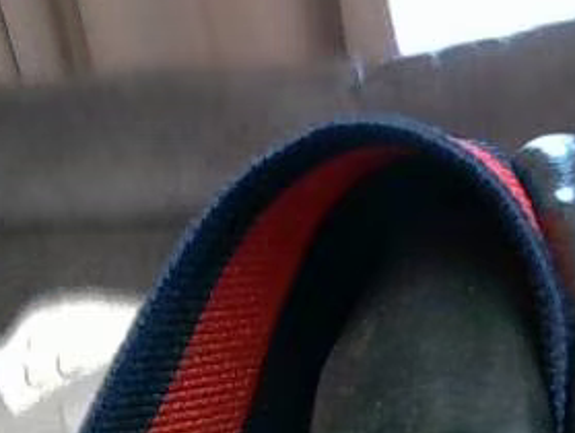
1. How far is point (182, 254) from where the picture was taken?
7.1 cm
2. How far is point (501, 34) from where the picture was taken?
106.8 cm
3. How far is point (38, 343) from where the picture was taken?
96.6 cm
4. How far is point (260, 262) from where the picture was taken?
7.2 cm
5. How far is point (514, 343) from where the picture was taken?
5.8 cm
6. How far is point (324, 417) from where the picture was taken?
6.1 cm
